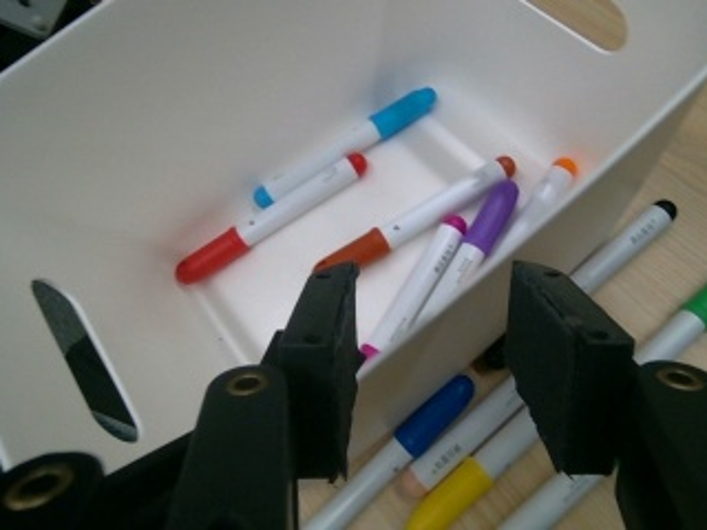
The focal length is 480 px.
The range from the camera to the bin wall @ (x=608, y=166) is 12.4 cm.
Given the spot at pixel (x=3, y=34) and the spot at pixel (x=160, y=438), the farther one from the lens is the spot at pixel (x=3, y=34).
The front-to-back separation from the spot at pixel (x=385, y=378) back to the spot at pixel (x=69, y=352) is 5.9 cm.
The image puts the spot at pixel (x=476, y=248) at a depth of 25.6 cm.
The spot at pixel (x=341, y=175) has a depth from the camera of 29.0 cm.
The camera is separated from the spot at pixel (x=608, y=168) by 12.5 cm.
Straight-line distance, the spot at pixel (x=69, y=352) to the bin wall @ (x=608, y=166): 19.4 cm.
